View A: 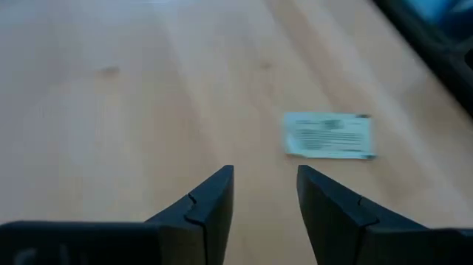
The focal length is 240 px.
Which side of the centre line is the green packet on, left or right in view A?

Right

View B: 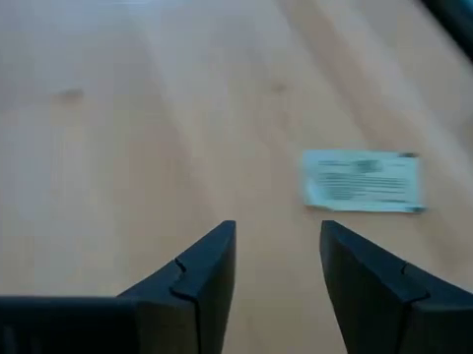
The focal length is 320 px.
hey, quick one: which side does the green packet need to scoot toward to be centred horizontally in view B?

Left

